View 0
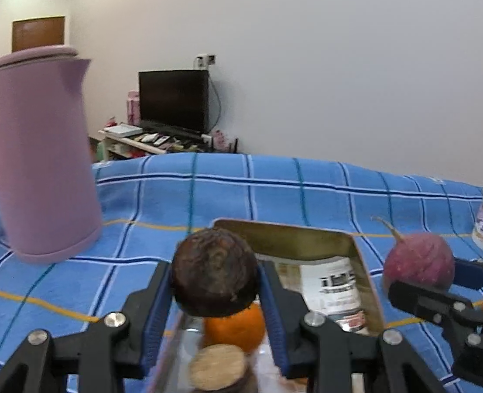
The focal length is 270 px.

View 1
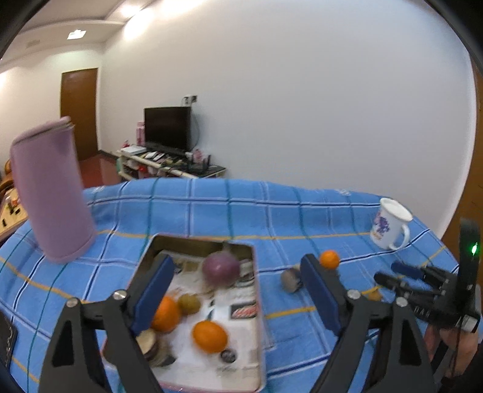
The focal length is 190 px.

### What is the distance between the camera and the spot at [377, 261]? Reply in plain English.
It's 29cm away.

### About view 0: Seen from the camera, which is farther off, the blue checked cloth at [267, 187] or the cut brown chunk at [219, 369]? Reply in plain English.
That would be the blue checked cloth.

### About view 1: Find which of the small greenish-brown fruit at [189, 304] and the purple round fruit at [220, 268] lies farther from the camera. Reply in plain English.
the purple round fruit

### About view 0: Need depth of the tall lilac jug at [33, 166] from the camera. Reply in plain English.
I'd estimate 20cm.

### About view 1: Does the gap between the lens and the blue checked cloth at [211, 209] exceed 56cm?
No.

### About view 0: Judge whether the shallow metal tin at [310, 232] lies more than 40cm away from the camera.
No.

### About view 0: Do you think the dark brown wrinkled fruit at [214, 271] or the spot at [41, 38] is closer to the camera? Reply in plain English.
It's the dark brown wrinkled fruit at [214, 271].

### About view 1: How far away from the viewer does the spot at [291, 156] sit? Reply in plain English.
Approximately 135cm.

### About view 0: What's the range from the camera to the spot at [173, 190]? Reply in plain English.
I'd say 36cm.

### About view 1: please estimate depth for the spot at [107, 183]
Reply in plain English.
Maybe 209cm.

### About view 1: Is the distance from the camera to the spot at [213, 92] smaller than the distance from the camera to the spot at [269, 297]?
No.

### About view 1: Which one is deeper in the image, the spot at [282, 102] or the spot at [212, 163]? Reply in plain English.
Farther: the spot at [212, 163]

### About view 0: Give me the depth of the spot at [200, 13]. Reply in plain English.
159cm or so.

